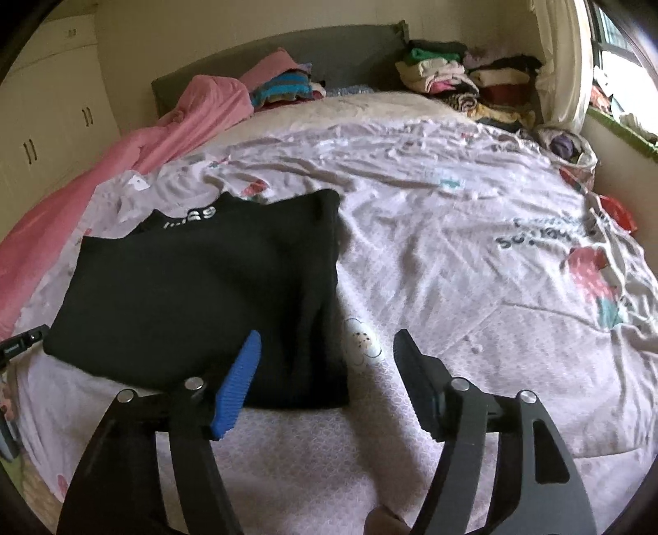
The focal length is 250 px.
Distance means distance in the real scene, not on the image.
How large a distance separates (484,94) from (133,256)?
178.9 centimetres

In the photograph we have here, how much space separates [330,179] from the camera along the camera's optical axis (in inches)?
13.57

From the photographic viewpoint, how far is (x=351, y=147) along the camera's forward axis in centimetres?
44.2

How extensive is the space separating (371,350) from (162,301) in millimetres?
174

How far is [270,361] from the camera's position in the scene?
13.7 cm

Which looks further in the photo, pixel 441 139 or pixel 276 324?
pixel 441 139

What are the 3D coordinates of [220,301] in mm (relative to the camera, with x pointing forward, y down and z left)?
(176, 24, 79)

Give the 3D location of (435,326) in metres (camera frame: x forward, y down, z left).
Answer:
(0.157, 0.038, -0.074)

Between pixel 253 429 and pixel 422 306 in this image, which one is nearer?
pixel 253 429

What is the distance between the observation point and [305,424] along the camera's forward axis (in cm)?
12.4

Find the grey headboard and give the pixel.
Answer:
(337, 50)

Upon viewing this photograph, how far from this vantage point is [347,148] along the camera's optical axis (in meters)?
0.440

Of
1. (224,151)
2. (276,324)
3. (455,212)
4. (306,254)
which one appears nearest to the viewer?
(276,324)

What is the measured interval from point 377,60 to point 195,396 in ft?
6.823

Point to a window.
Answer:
(617,41)

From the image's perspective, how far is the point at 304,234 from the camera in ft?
0.699

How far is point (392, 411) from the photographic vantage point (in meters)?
0.109

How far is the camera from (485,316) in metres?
0.152

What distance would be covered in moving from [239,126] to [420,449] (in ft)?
4.231
